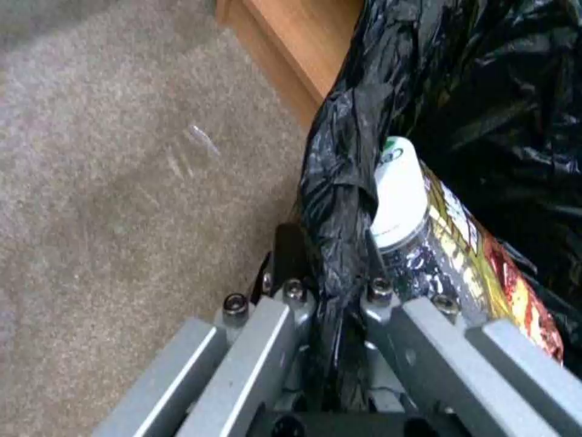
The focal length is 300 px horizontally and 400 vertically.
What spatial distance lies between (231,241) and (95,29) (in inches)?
10.69

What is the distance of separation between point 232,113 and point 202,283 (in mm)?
189

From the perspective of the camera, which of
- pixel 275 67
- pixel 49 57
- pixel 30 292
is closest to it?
pixel 30 292

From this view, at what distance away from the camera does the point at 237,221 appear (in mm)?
377

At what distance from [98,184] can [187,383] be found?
0.326 m

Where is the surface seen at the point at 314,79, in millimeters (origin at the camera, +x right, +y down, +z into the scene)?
(33, -143, 404)

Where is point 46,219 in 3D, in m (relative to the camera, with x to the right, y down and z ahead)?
(-0.249, 0.000, 0.300)

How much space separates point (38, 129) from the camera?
32.0 centimetres

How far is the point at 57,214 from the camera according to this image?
1.000 ft

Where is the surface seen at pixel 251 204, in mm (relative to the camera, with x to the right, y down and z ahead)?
(-50, -14, 392)

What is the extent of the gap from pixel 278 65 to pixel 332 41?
86 mm

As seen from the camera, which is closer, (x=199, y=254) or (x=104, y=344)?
(x=104, y=344)

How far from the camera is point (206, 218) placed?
36.4 cm

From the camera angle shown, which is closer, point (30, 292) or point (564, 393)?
point (564, 393)

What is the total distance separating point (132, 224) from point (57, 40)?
0.199 m

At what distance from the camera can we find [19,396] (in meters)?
0.256

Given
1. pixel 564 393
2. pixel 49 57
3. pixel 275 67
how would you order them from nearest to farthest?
1. pixel 564 393
2. pixel 49 57
3. pixel 275 67

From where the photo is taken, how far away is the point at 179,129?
38.4cm

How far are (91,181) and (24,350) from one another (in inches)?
5.35

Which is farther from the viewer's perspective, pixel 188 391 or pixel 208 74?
pixel 208 74

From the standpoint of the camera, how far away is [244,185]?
15.58 inches

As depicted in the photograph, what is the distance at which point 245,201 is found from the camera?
39.0cm

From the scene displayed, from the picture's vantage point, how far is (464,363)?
65 mm
